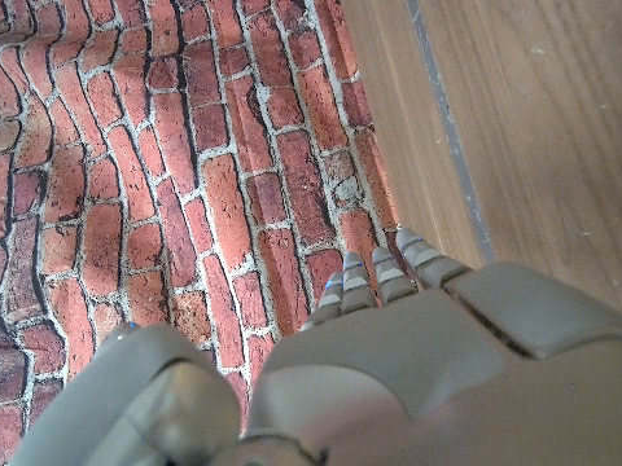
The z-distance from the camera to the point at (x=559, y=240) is 156 millimeters.
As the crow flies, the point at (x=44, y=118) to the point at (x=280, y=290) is 646 millimeters.
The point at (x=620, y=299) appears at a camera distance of 129 millimeters.
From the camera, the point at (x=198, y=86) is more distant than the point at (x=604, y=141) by 426 millimeters.
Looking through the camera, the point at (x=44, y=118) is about 634 millimeters away.
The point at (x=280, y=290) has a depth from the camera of 455 millimeters.
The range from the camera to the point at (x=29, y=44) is 638 millimeters.
